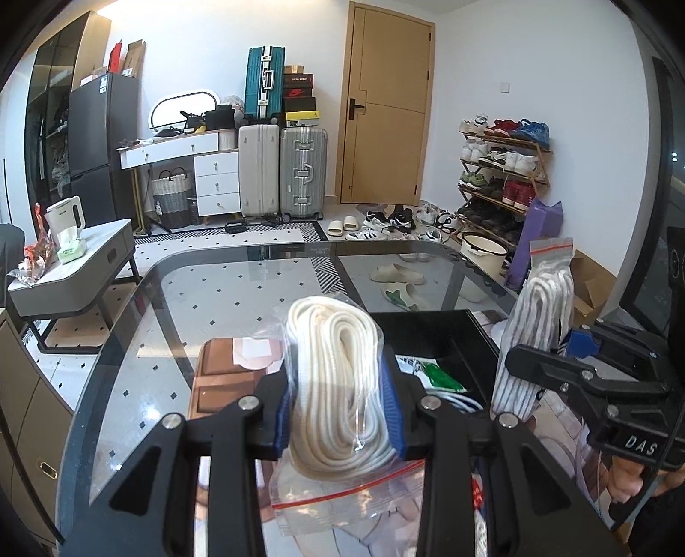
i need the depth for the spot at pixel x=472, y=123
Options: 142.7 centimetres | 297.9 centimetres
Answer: 142.7 centimetres
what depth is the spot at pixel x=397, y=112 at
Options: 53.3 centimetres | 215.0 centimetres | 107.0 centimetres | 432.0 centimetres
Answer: 215.0 centimetres
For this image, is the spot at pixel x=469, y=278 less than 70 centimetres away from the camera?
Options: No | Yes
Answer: Yes
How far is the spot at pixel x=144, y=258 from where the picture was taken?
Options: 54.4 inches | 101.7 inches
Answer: 54.4 inches
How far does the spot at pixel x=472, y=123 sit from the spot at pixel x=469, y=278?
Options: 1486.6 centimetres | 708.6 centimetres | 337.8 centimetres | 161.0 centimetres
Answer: 161.0 centimetres
